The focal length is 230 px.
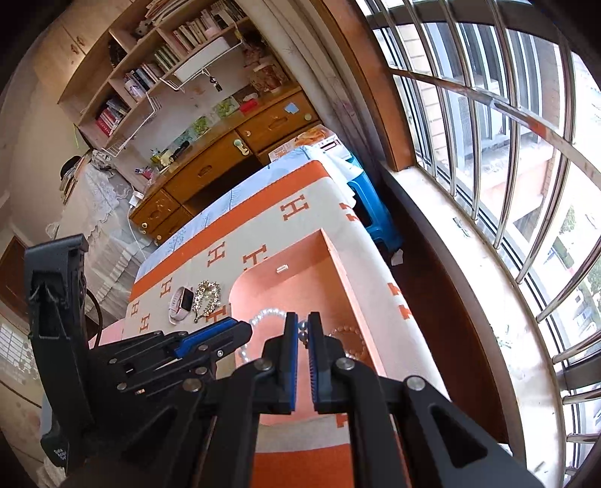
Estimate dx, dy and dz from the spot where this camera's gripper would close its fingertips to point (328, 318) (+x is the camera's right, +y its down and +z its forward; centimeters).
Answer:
(2.8, 2.7, 10.7)

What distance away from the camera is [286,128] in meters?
0.892

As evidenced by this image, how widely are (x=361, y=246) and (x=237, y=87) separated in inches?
55.76

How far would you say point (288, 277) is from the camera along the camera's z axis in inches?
11.44

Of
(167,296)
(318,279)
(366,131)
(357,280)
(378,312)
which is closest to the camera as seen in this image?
(378,312)

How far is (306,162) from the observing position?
45.0 cm

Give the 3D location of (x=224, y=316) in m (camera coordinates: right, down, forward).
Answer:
(-0.112, 0.085, 0.317)

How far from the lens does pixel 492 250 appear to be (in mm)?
466

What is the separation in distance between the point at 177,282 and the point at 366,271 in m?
0.395

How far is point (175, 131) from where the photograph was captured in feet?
4.017

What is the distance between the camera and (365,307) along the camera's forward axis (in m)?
0.224

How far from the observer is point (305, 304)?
0.259 metres

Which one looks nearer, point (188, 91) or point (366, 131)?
point (366, 131)

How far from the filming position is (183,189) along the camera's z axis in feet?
3.408

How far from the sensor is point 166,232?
1.206 meters

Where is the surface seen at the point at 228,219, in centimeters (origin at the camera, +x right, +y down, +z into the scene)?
(-15.5, -8.5, 47.3)

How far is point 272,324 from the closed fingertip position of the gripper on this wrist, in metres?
0.126

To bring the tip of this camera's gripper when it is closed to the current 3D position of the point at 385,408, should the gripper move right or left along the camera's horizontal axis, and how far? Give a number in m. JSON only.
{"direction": "right", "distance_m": 0.024}

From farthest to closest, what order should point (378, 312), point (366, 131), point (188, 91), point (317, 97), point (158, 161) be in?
point (158, 161) > point (188, 91) > point (366, 131) > point (317, 97) > point (378, 312)

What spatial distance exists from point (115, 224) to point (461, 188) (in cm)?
176.3

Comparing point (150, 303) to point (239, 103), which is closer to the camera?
point (150, 303)

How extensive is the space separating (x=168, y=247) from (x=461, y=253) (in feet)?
2.741

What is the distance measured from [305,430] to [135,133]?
60.30 inches

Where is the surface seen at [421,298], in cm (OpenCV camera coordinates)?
(47.4, 15.9, 80.9)

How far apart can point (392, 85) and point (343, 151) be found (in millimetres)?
300

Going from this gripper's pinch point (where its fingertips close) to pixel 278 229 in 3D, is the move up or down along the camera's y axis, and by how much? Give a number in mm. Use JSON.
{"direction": "up", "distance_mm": 83}

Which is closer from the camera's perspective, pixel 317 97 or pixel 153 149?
pixel 317 97
